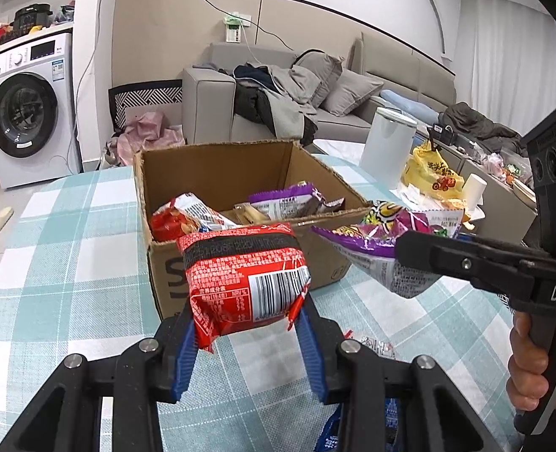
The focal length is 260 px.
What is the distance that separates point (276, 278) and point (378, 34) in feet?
9.163

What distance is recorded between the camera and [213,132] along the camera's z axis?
118.6cm

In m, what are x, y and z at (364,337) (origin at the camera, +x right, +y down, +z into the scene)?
(0.088, 0.110, 0.232)

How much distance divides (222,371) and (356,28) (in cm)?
263.7

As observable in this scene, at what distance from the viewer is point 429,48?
220.2cm

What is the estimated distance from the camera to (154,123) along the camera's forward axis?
157.3cm

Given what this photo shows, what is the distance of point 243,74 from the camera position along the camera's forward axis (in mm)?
1330

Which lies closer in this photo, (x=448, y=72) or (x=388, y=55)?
(x=388, y=55)

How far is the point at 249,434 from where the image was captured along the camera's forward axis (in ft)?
0.483

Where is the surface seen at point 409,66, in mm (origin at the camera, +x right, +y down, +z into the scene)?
(1445, -1671, 2132)

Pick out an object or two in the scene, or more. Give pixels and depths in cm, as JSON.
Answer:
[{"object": "open cardboard box", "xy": [215, 167], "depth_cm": 30.0}, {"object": "purple bag", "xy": [375, 235], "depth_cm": 13.7}, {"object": "red snack packet", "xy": [246, 277], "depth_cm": 10.3}, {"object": "yellow bag", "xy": [432, 173], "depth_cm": 78.9}, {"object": "white bin", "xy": [388, 146], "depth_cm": 69.6}]

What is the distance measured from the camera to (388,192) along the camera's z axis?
518 millimetres

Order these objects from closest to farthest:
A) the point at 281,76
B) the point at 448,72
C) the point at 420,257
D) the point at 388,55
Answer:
the point at 420,257 → the point at 281,76 → the point at 388,55 → the point at 448,72

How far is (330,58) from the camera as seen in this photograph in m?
1.397

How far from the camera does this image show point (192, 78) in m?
1.093

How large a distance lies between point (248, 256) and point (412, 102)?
248.3 cm

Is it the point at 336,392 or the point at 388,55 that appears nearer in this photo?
the point at 336,392

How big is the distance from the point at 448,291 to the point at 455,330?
0.069 meters
